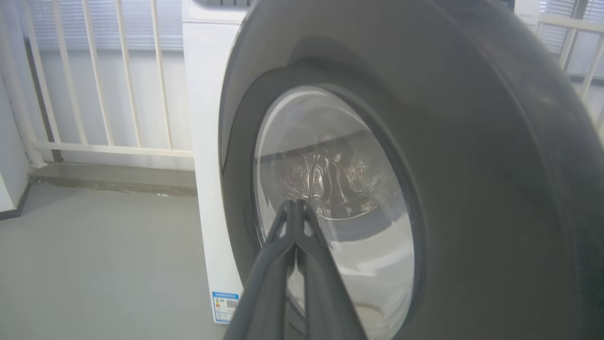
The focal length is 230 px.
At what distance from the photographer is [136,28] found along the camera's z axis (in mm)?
1084

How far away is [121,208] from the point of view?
1.14 meters

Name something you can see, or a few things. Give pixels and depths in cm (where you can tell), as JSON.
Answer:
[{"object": "railing", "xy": [99, 94], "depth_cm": 119.7}, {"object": "door", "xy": [472, 141]}]

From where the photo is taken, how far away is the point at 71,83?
1.18m

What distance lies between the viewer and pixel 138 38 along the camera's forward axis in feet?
3.62

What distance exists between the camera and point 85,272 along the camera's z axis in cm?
73.9

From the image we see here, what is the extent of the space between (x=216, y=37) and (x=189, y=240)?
820 millimetres

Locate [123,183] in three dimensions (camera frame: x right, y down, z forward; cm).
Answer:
(-99.1, 10.7, 128.6)

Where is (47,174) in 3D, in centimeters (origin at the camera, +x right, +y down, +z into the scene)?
(-148.4, 6.2, 130.0)

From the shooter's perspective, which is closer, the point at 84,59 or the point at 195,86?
the point at 195,86

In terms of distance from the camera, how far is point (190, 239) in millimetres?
950

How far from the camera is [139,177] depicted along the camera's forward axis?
1.35 meters

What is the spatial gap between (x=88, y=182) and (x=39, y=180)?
1.140ft

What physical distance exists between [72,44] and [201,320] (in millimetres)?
1436

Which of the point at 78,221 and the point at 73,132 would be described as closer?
the point at 78,221

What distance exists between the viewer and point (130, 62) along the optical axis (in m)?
1.17

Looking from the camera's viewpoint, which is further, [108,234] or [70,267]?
[108,234]

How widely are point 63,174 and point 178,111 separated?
818 mm
